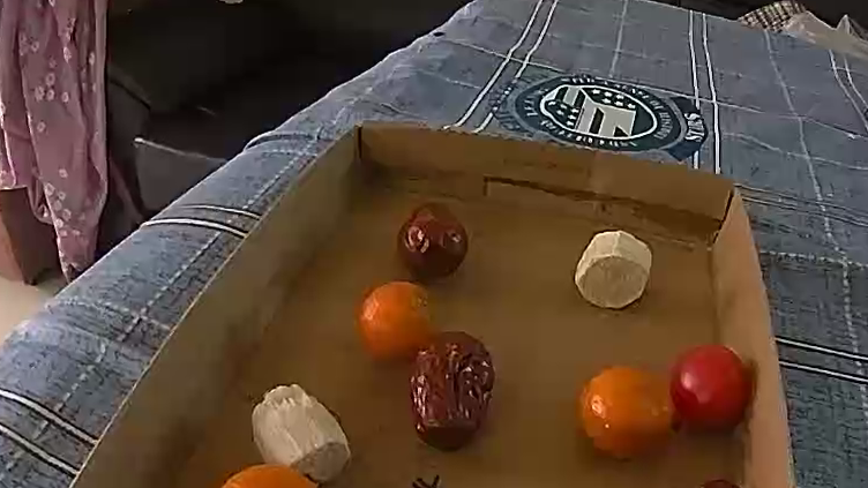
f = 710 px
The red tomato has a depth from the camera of 25.3 centimetres.
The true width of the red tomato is 3.1 centimetres.
